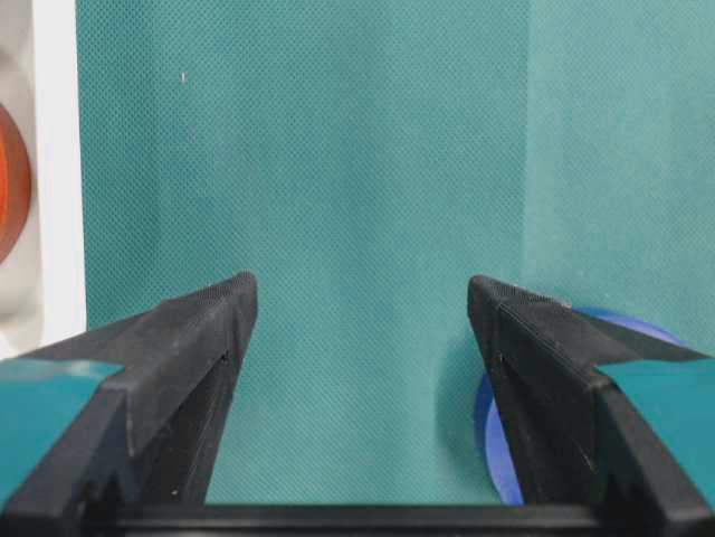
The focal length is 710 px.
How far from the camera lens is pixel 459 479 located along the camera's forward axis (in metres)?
0.24

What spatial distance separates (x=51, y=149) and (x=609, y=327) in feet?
0.46

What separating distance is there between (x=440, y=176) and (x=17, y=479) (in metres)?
0.17

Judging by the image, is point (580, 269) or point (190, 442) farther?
point (580, 269)

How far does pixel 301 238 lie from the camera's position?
22.8 centimetres

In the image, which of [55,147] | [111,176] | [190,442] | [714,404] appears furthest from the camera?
[111,176]

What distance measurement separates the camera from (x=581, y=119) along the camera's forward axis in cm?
23.0

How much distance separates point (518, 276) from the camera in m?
0.23

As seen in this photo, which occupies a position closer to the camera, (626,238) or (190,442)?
(190,442)

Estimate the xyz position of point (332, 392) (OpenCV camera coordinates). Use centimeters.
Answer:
(-0.4, 4.2, 23.1)

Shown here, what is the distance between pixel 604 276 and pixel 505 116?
6.2 centimetres

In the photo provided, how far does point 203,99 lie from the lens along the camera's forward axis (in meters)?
0.22

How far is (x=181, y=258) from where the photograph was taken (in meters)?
0.23

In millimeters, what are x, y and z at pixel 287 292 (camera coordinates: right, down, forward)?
(-19, 9, 229)

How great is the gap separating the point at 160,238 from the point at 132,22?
0.07 m

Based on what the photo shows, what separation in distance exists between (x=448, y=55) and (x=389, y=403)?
11.4 cm

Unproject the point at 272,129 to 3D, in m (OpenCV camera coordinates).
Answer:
(-0.023, -0.043, 0.225)

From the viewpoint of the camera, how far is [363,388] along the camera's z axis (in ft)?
0.76

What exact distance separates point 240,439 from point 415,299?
72 millimetres

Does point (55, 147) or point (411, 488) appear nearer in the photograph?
point (55, 147)

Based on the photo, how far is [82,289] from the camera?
0.611ft

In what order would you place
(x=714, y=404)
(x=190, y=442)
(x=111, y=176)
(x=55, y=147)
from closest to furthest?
(x=714, y=404) → (x=190, y=442) → (x=55, y=147) → (x=111, y=176)

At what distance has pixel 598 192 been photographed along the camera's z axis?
0.23m
